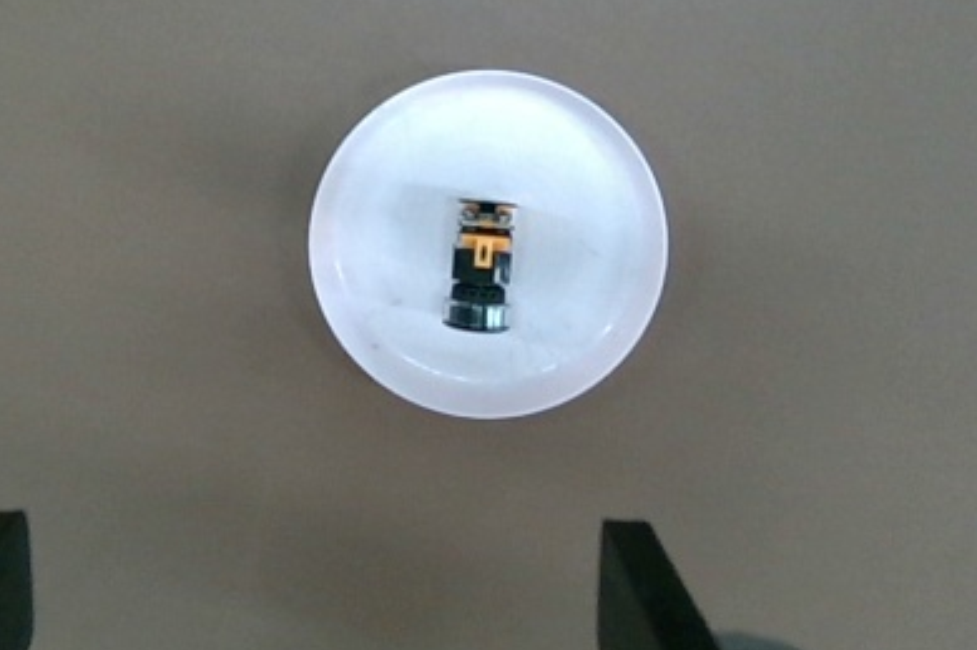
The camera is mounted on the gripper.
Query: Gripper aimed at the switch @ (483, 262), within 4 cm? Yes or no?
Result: No
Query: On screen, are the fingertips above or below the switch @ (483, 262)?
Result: Below
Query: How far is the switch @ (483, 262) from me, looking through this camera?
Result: About 49.2 cm
